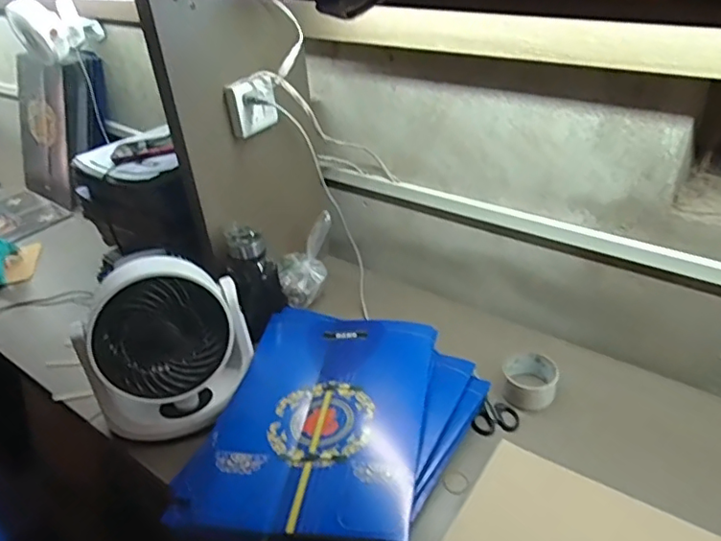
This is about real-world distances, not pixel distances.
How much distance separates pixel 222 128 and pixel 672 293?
84.1 cm

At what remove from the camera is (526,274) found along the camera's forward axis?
3.864 feet

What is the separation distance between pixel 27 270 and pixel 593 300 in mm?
1368

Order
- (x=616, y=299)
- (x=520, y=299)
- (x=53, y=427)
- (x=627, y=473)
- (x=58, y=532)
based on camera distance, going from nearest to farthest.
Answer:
(x=627, y=473)
(x=616, y=299)
(x=520, y=299)
(x=58, y=532)
(x=53, y=427)

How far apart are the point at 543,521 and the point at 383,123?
833 millimetres

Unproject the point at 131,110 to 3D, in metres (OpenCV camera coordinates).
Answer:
(-0.703, -0.491, 1.756)

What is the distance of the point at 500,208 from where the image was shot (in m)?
1.141

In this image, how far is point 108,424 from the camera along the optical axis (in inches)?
36.59

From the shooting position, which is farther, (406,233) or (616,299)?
(406,233)

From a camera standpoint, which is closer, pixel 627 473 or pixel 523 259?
pixel 627 473

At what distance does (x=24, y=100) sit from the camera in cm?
189.5

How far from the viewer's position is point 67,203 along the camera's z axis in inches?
71.82

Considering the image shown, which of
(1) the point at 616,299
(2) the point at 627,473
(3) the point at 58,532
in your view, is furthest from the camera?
(3) the point at 58,532

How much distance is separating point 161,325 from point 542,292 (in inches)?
29.40

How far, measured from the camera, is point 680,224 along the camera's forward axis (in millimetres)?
951

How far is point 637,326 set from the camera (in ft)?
3.565

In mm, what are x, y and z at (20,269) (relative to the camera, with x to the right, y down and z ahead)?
(-880, -4, 1480)

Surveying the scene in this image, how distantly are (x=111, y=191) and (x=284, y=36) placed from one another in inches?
18.53

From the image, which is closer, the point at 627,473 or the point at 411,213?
the point at 627,473

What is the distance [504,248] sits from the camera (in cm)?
118.1

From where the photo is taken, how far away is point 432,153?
3.907ft

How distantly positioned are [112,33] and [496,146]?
1.184m

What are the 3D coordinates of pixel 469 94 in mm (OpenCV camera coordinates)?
(201, -326, 1058)
